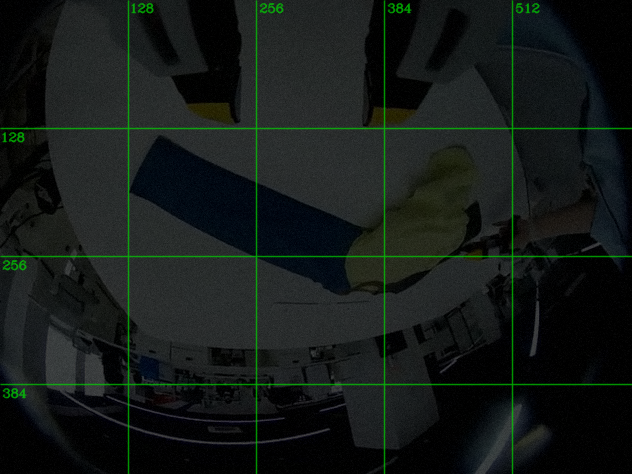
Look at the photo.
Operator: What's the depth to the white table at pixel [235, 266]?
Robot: 32.4 centimeters
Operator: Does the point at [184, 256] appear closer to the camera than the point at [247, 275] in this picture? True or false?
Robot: true
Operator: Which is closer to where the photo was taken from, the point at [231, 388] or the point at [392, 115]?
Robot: the point at [392, 115]
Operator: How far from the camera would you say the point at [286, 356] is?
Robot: 197.5 centimeters
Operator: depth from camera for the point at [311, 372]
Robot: 199.0 centimeters
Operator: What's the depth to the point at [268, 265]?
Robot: 33.6 centimeters
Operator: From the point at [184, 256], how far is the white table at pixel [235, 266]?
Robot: 8.6 centimeters
